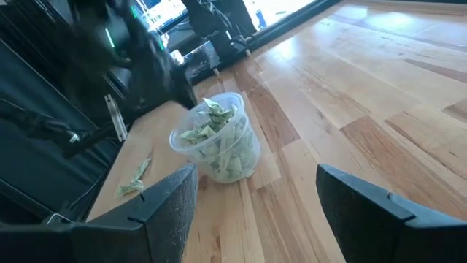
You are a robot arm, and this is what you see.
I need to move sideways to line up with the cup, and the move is 0.030 m to the left.
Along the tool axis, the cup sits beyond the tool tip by 0.145 m.
